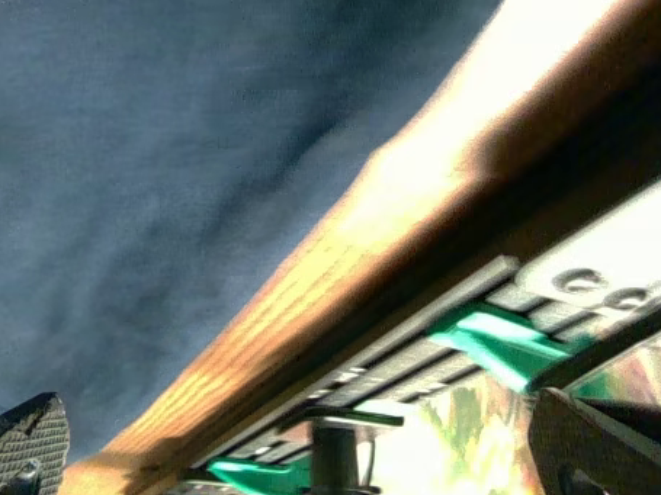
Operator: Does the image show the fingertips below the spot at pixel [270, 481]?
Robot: no
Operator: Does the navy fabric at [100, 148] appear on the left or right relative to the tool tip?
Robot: left
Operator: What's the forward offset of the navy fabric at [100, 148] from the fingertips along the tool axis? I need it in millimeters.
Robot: 37 millimeters
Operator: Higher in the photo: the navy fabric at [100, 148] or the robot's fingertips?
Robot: the navy fabric at [100, 148]
